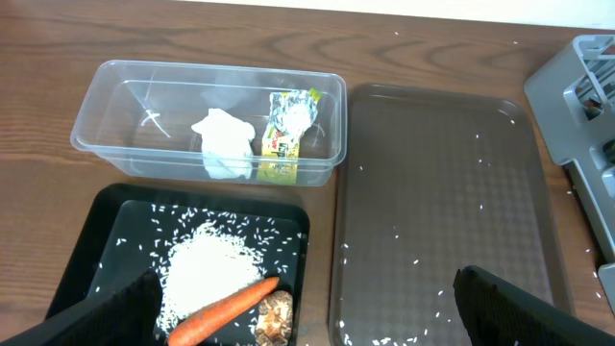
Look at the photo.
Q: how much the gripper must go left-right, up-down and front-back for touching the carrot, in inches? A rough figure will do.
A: 4 in left, then 9 in down, then 7 in forward
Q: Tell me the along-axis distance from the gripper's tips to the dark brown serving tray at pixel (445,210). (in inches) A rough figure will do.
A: 12 in
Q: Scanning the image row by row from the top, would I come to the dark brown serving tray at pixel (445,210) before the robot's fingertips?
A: yes
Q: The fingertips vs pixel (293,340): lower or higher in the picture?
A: higher
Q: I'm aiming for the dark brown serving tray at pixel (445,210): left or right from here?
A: right
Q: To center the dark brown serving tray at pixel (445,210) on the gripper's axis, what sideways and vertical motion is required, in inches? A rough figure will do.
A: 7 in right, then 7 in down
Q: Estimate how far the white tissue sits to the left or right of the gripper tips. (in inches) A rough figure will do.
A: 5 in left
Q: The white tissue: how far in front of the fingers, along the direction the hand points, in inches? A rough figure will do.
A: 14 in
